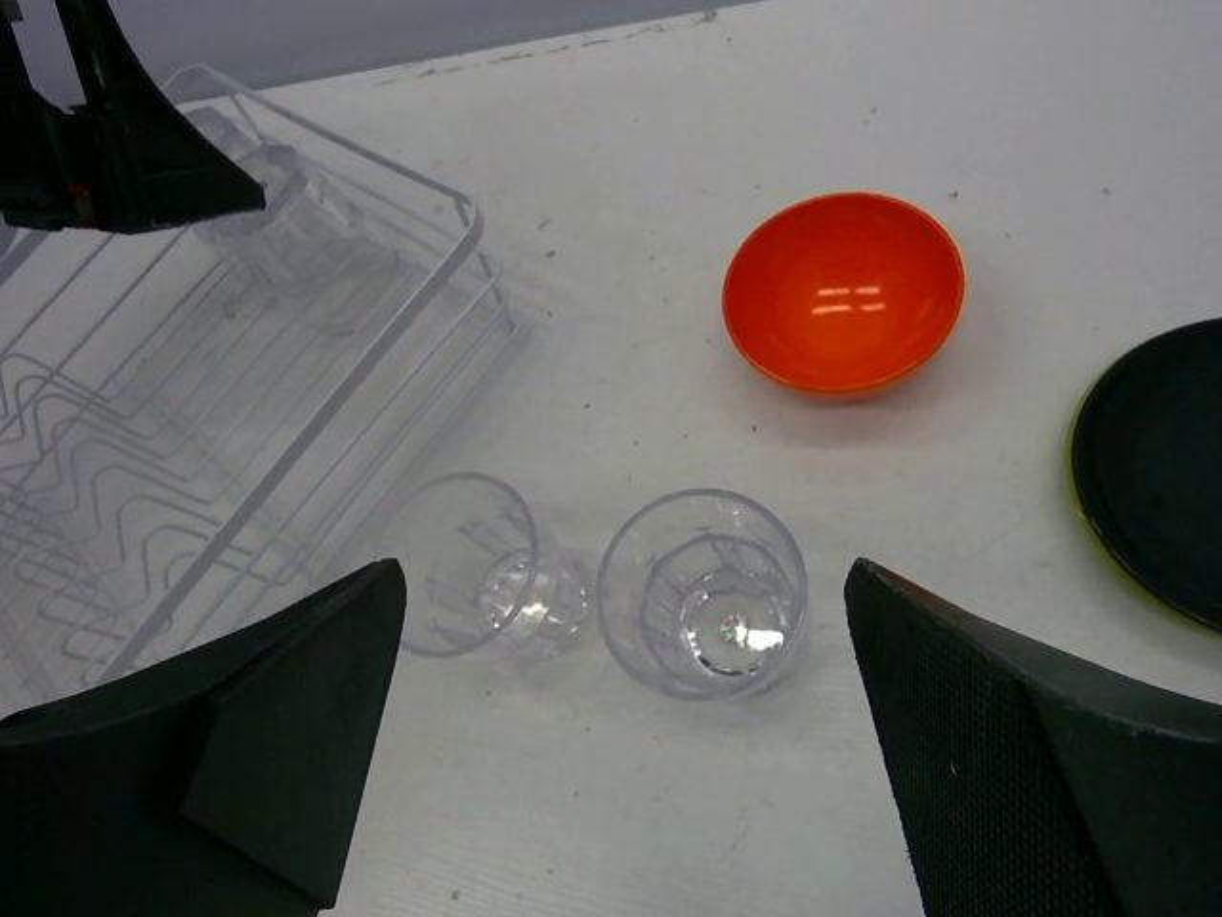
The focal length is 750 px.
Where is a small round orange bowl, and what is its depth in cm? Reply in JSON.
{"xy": [842, 295], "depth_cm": 38.5}
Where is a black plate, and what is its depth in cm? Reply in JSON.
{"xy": [1148, 430], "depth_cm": 32.4}
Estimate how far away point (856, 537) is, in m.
0.36
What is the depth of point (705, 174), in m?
0.48
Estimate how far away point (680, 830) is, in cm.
33.9
